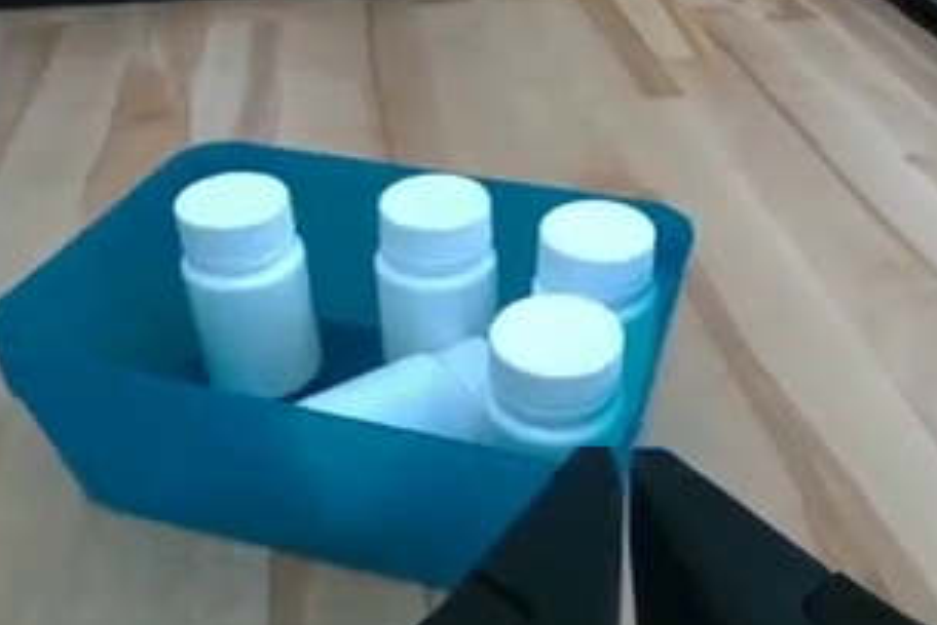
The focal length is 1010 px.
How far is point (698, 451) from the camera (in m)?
0.336
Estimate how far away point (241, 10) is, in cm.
65.1
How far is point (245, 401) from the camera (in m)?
0.253
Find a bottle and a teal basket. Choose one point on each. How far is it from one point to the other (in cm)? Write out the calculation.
Bottle: at (241, 269), depth ≈ 31.5 cm
Teal basket: at (359, 494), depth ≈ 26.6 cm
Difference across the image ≈ 7.7 cm
Depth difference = 31.5 - 26.6 = 4.9 cm
Straight-line distance = √(difference across the image² + depth difference²) = √(7.7² + 4.9²) = 9.1 cm
